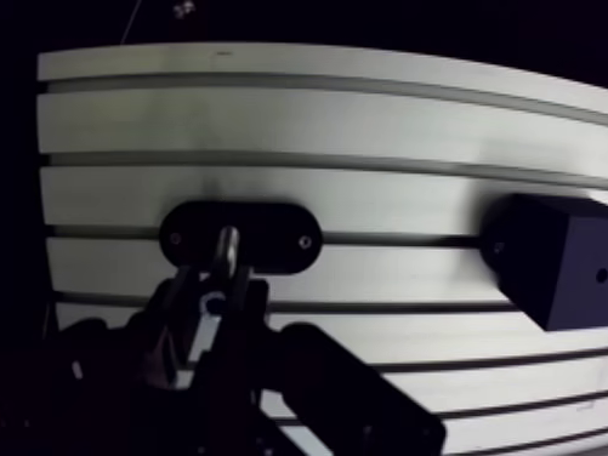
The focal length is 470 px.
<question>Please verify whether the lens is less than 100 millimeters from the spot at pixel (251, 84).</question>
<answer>No.</answer>
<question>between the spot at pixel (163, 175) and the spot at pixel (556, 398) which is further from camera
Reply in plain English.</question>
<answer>The farther one is the spot at pixel (556, 398).</answer>
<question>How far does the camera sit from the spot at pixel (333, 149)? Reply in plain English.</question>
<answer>291 millimeters from the camera.</answer>
